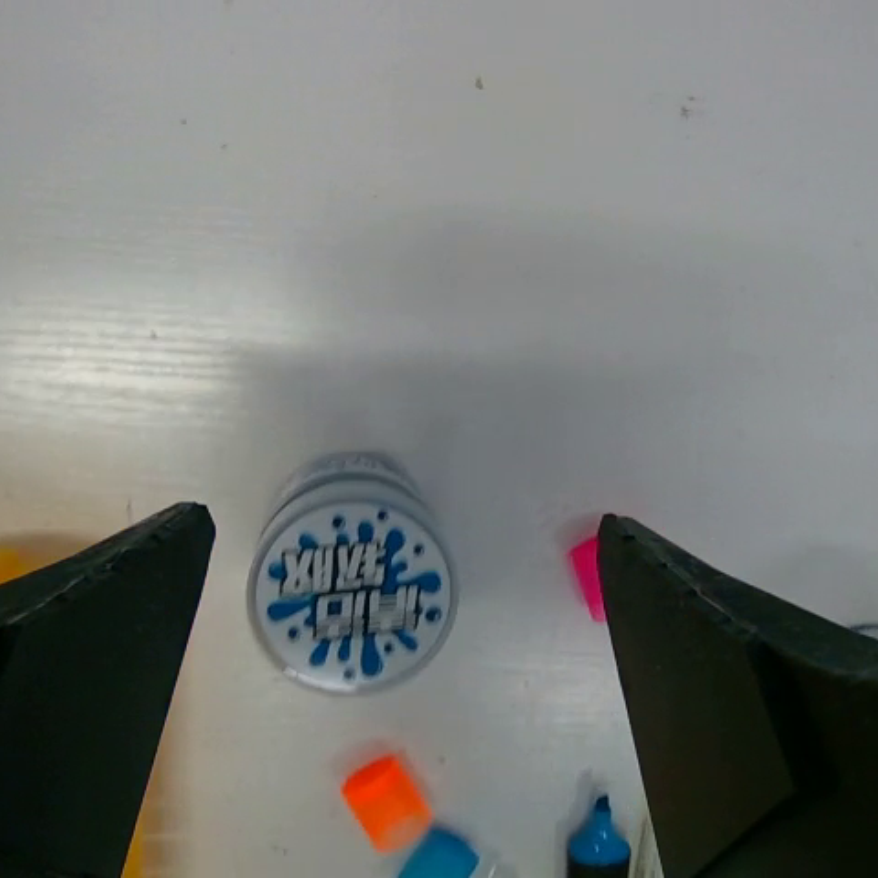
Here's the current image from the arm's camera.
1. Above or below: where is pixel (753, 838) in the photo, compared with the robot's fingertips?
In the photo, pixel (753, 838) is below the robot's fingertips.
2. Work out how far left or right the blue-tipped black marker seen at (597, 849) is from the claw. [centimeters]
It comes to 7.9 centimeters to the right.
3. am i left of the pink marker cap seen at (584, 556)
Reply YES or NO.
YES.
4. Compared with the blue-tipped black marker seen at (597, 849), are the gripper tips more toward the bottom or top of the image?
The gripper tips are nearer the top of the image than the blue-tipped black marker seen at (597, 849).
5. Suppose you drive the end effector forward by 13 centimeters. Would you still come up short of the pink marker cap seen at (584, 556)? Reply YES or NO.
NO.
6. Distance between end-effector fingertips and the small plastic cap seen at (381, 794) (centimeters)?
About 19.0 centimeters.
